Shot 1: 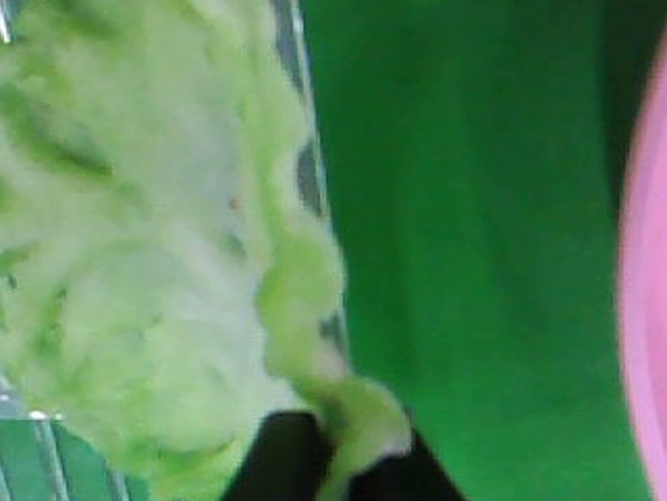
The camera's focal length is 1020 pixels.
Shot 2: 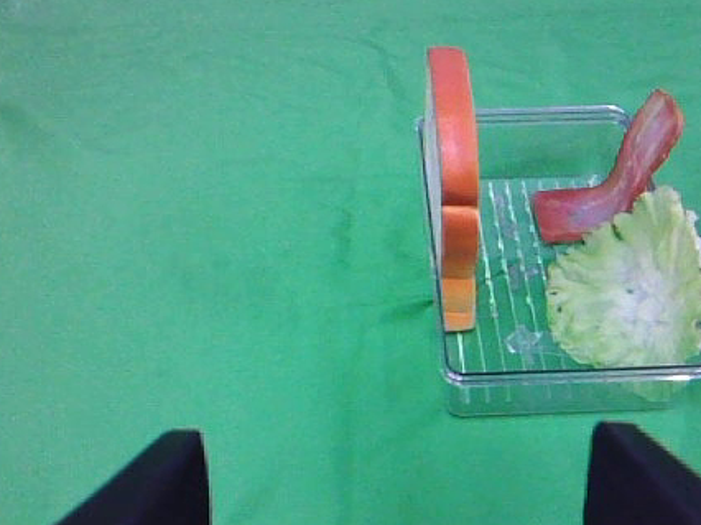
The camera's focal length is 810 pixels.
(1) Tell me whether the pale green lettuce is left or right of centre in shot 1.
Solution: Left.
